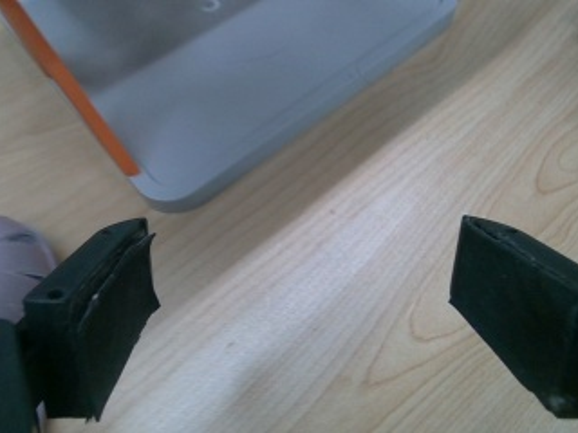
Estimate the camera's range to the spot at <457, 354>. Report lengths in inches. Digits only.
6.4
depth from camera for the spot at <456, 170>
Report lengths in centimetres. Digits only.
20.7
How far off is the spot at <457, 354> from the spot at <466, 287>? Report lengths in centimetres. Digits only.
8.3
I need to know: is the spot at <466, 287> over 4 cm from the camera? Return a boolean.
true
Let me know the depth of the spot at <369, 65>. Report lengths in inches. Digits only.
9.2
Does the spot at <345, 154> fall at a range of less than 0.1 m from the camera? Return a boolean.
false
